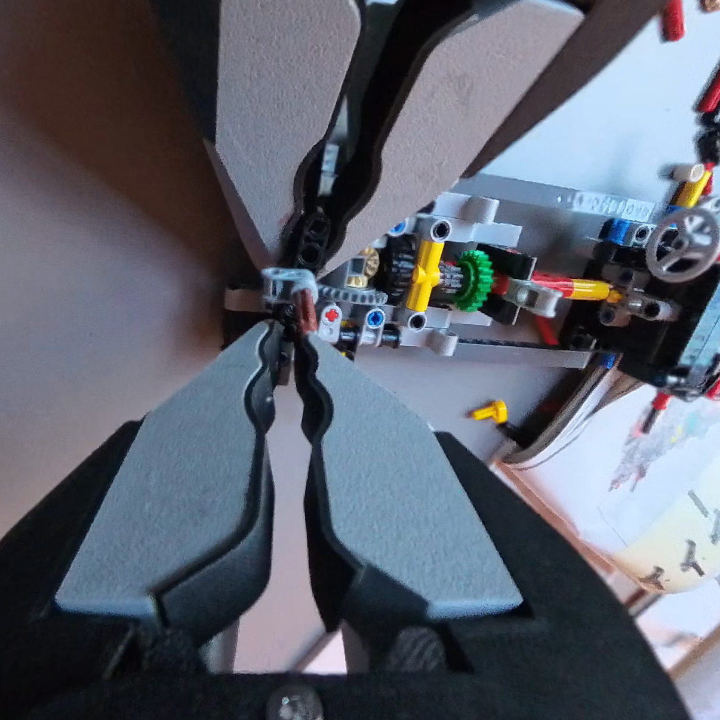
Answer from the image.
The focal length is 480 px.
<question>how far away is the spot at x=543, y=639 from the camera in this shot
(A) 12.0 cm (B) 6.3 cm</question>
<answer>B</answer>
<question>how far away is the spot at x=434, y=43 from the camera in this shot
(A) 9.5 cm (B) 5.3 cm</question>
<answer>A</answer>
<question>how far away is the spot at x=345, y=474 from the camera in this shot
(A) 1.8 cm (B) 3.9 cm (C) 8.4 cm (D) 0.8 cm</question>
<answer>C</answer>
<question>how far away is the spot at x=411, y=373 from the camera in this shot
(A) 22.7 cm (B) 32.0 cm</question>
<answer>A</answer>
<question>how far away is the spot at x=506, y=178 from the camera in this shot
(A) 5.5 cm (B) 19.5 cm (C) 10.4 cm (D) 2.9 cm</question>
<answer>B</answer>
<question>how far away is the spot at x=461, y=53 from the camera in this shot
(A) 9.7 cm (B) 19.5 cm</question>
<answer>A</answer>
